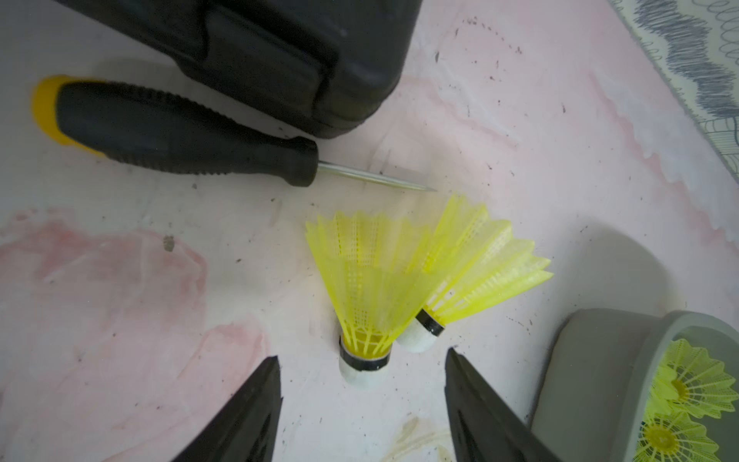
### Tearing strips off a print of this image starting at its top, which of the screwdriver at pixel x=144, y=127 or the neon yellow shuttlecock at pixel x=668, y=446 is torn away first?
the screwdriver

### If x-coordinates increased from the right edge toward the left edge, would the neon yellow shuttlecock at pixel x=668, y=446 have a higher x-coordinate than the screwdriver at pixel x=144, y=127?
no

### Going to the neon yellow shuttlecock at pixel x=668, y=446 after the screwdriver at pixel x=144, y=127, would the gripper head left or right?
right

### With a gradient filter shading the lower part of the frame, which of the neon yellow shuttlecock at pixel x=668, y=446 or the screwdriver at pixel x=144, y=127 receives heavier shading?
the neon yellow shuttlecock

